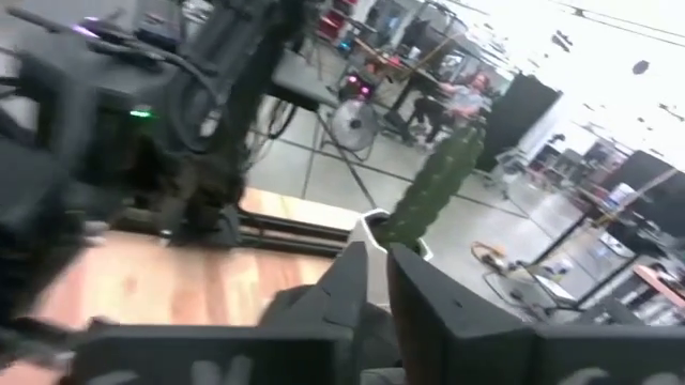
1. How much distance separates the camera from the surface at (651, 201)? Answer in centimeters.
265.9 cm
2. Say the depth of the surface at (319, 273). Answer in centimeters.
64.1 cm
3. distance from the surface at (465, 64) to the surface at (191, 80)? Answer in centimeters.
507.8 cm
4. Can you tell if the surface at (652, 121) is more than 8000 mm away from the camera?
no
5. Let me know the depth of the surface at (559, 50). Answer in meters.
4.423 m
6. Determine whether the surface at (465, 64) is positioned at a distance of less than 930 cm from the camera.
yes
